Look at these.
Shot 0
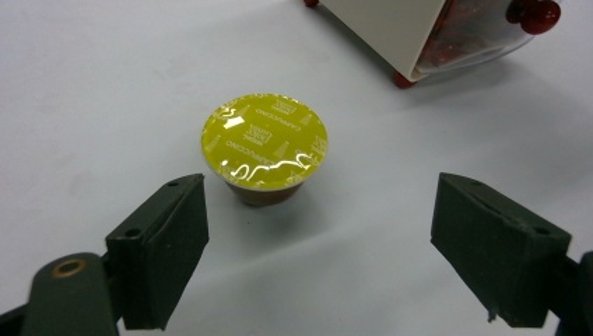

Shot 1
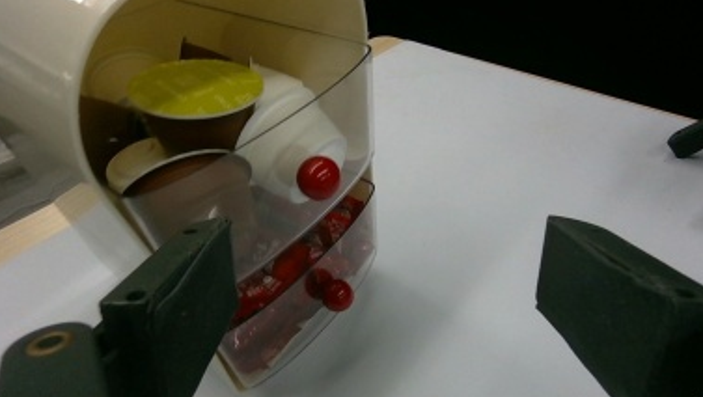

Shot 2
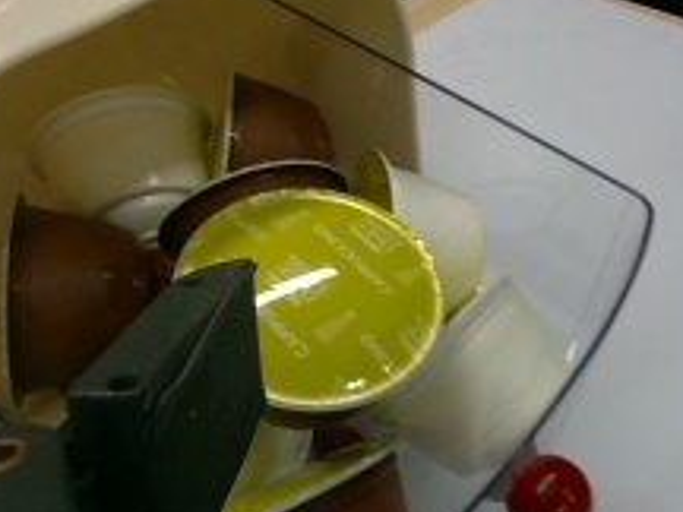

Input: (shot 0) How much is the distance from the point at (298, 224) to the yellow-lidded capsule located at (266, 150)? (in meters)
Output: 0.044
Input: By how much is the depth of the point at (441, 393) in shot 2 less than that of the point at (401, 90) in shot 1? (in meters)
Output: 0.341
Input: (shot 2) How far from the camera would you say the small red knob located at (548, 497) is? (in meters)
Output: 0.128
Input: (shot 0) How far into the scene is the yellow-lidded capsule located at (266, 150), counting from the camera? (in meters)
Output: 0.123
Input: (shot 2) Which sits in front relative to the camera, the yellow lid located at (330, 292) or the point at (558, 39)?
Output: yellow lid located at (330, 292)
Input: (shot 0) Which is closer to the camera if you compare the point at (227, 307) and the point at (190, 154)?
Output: point at (227, 307)
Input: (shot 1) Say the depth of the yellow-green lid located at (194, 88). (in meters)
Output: 0.167
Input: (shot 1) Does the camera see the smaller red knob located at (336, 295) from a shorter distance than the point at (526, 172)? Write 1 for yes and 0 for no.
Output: 1
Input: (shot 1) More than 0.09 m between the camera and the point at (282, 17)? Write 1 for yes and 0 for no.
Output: 1
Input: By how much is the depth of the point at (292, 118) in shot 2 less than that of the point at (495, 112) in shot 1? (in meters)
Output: 0.242
